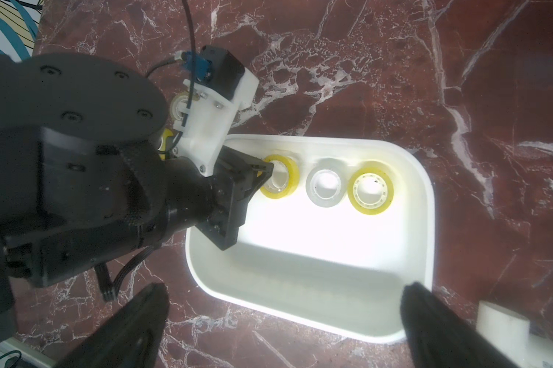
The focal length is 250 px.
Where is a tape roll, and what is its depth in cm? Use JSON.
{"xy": [370, 186], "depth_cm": 28.3}
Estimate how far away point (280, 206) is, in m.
0.317
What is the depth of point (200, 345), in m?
0.329
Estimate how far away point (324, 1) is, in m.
0.338
